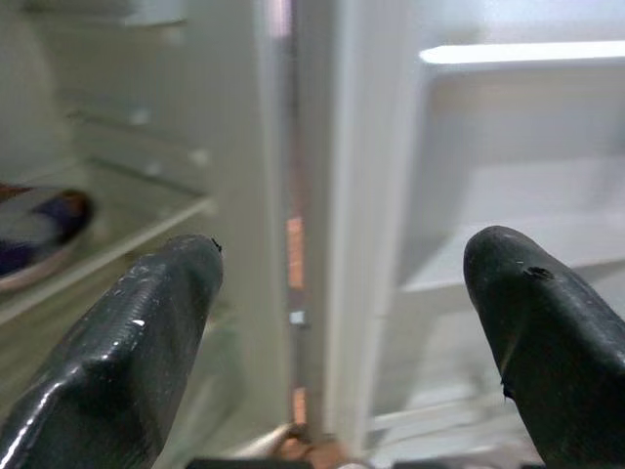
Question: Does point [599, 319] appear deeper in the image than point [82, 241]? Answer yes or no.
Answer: no

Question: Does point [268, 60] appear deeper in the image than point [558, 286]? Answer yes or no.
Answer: yes

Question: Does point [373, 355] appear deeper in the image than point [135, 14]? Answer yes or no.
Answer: yes

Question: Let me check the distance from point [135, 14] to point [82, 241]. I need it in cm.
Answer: 20.3

